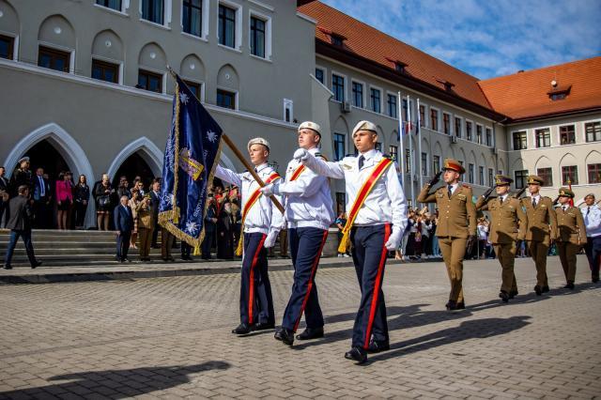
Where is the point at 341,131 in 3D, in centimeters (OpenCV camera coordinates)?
(277, -461, 3662)

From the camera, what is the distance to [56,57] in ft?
68.1

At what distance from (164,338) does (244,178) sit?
203 cm

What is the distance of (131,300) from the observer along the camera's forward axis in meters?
8.91

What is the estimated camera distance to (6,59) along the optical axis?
18719mm

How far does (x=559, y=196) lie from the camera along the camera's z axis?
12781mm

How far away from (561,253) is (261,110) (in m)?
18.7

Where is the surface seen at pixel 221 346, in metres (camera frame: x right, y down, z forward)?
(-0.79, 1.46, 5.36)

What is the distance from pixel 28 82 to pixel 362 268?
1802 centimetres

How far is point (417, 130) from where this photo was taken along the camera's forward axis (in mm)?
33469

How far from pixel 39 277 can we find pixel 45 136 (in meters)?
10.1

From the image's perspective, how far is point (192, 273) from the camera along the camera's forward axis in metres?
14.1

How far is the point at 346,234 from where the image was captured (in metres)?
5.50

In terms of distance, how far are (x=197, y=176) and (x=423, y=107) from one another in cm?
4124

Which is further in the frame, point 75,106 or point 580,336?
point 75,106

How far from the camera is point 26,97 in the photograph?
1931cm

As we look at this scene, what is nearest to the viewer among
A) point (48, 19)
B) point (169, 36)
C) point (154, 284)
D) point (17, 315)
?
point (17, 315)

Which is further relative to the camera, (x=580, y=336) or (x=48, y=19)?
(x=48, y=19)

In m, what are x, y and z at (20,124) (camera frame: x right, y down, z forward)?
(-9.92, -2.67, 19.12)

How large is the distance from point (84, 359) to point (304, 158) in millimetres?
2649

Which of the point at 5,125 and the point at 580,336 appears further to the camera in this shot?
the point at 5,125

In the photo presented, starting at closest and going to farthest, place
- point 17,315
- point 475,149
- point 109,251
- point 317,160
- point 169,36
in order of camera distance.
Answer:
point 317,160 → point 17,315 → point 109,251 → point 169,36 → point 475,149

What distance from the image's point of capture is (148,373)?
4.31m
